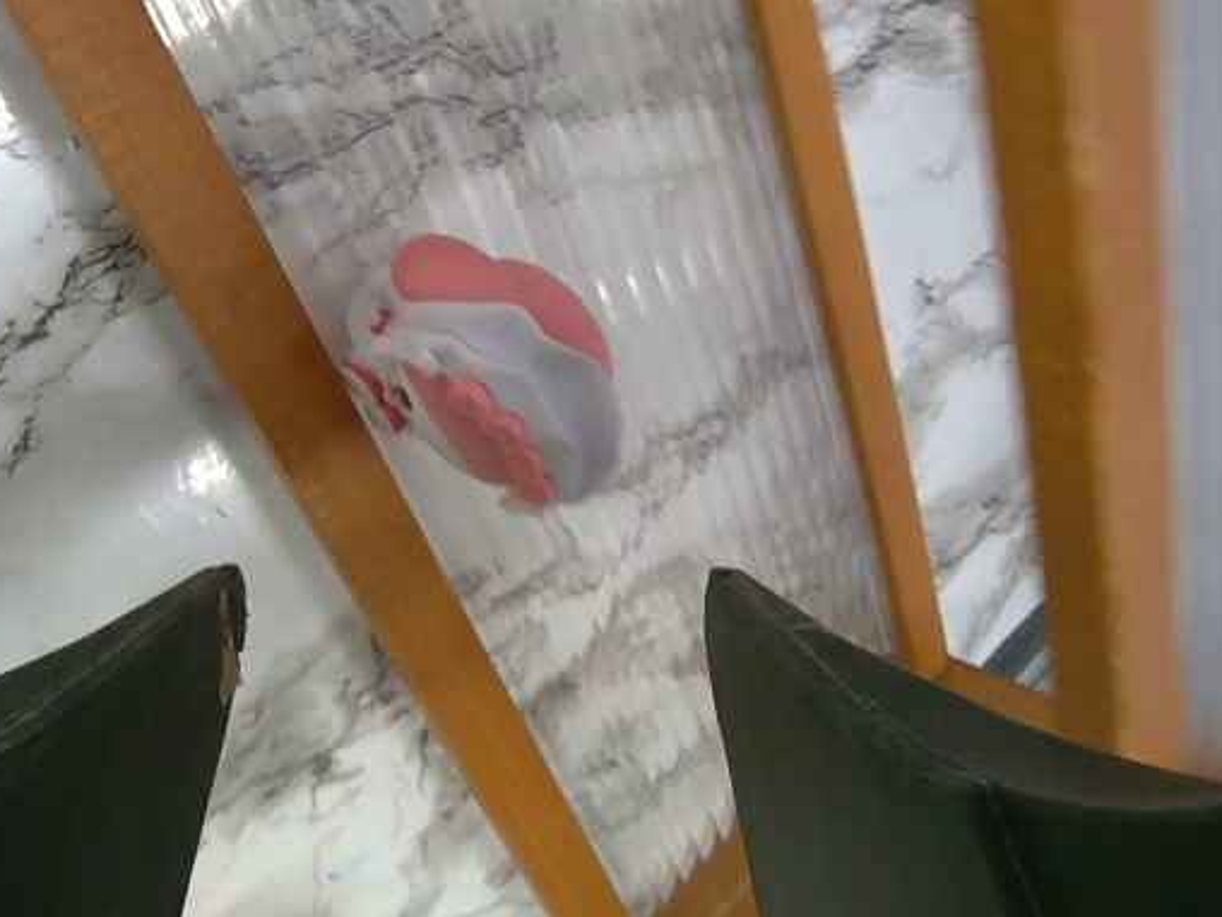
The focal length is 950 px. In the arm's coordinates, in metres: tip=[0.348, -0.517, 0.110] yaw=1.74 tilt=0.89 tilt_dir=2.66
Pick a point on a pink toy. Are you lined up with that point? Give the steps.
Pink toy: pixel (482, 357)
Spot straight below the gripper: (306, 514)
Gap right in the picture ≈ 0.008 m
Gap up in the picture ≈ 0.036 m
Picture right, in the arm's axes = (cos(yaw), sin(yaw)) = (cos(1.74), sin(1.74)) = (-0.168, 0.986)
Picture up, in the arm's axes = (-sin(yaw), cos(yaw)) = (-0.986, -0.168)
Move = gap right × picture right + gap up × picture up = 0.008 × (-0.168, 0.986) + 0.036 × (-0.986, -0.168) = (-0.037, 0.002) m
Target = tip + move = (0.348, -0.517) + (-0.037, 0.002) = (0.311, -0.515) m
Distance to move = √((-0.037)² + 0.002²) = 0.037 m
Lined up (within 0.02 m)? 0.037 ≥ 0.02, so no
